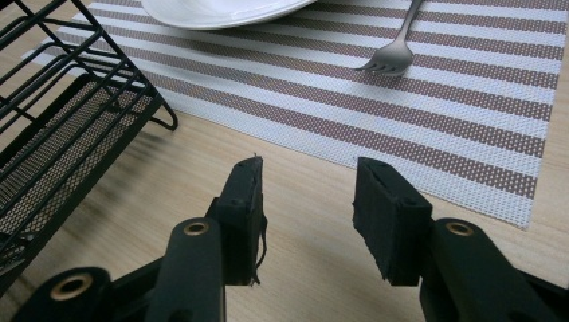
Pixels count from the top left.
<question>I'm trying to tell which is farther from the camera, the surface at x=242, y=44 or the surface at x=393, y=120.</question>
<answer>The surface at x=242, y=44</answer>
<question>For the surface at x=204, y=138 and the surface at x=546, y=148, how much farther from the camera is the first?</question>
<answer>0.052 m</answer>
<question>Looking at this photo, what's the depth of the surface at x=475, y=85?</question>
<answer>0.163 m</answer>
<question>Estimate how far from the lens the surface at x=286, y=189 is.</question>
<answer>0.155 m</answer>
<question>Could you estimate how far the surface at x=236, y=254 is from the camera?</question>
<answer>0.073 m</answer>
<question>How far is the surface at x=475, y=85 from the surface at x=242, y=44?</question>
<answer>0.166 m</answer>
